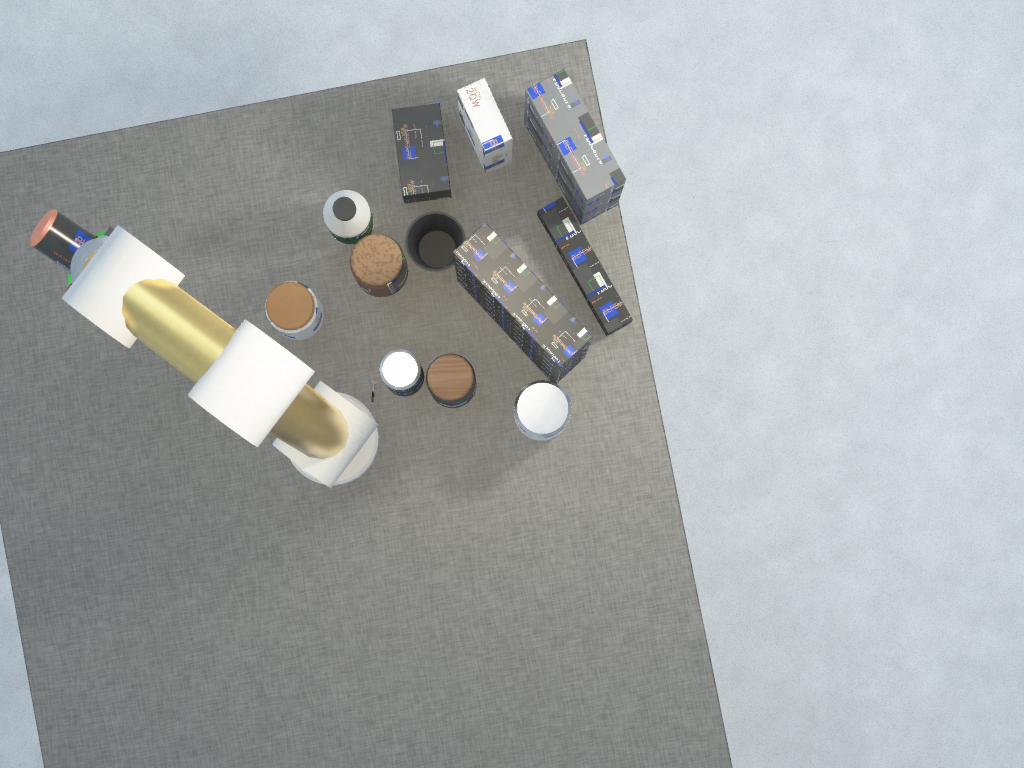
Is the camera more than 6.7m away from the box located at (485,125)? True or false?
false
Depth of the spot at (943,106) from the viewer?
3.87m
Between the spot at (1000,573) and the jar located at (294,310), how far is it?
1.45m
How far is the jar located at (294,310) from me, looking through this camera?
2.96m
From where this photo was taken, how far away is the spot at (522,266)?
2.78m
Is the spot at (453,572) at a shallower depth than the spot at (1000,573)? True or false?
true
What depth does the camera see the spot at (401,170) at?
3.03m
what is distance of the spot at (521,349) to the camera
3.08m
